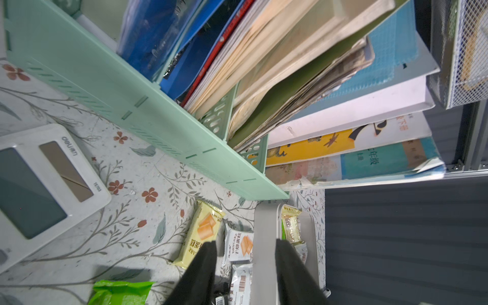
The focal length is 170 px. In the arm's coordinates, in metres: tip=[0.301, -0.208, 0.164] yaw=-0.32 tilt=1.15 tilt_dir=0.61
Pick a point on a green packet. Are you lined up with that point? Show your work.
Green packet: pixel (112, 292)
Where the gripper would land if it went straight down: (130, 234)
Offset right in the image ≈ -0.010 m
Offset up in the image ≈ -0.043 m
Image right, in the arm's axes = (cos(yaw), sin(yaw)) = (cos(-0.32), sin(-0.32)) = (0.949, -0.315)
Image up, in the arm's axes = (-sin(yaw), cos(yaw)) = (0.315, 0.949)
Move = offset right × image right + offset up × image up = -0.010 × (0.949, -0.315) + (-0.043) × (0.315, 0.949) = (-0.023, -0.038) m
New position = tip + move = (0.301, -0.208) + (-0.023, -0.038) = (0.278, -0.246) m
Distance to move = √((-0.023)² + (-0.038)²) = 0.044 m
Lined up (within 0.02 m)? 0.044 ≥ 0.02, so no
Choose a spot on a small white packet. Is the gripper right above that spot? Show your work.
Small white packet: pixel (238, 285)
Where the gripper would land if it went straight down: (130, 234)
Offset right in the image ≈ 0.160 m
Offset up in the image ≈ -0.076 m
Image right, in the arm's axes = (cos(yaw), sin(yaw)) = (cos(-0.32), sin(-0.32)) = (0.949, -0.315)
Image up, in the arm's axes = (-sin(yaw), cos(yaw)) = (0.315, 0.949)
Move = offset right × image right + offset up × image up = 0.160 × (0.949, -0.315) + (-0.076) × (0.315, 0.949) = (0.128, -0.123) m
New position = tip + move = (0.301, -0.208) + (0.128, -0.123) = (0.429, -0.331) m
Distance to move = √(0.128² + (-0.123)²) = 0.178 m
Lined up (within 0.02 m)? 0.178 ≥ 0.02, so no
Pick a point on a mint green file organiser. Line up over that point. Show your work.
Mint green file organiser: pixel (51, 47)
Where the gripper would land if it went straight down: (130, 234)
Offset right in the image ≈ -0.096 m
Offset up in the image ≈ 0.120 m
Image right, in the arm's axes = (cos(yaw), sin(yaw)) = (cos(-0.32), sin(-0.32)) = (0.949, -0.315)
Image up, in the arm's axes = (-sin(yaw), cos(yaw)) = (0.315, 0.949)
Move = offset right × image right + offset up × image up = -0.096 × (0.949, -0.315) + 0.120 × (0.315, 0.949) = (-0.053, 0.144) m
New position = tip + move = (0.301, -0.208) + (-0.053, 0.144) = (0.248, -0.064) m
Distance to move = √((-0.053)² + 0.144²) = 0.153 m
Lined up already (within 0.02 m)? 0.153 ≥ 0.02, so no
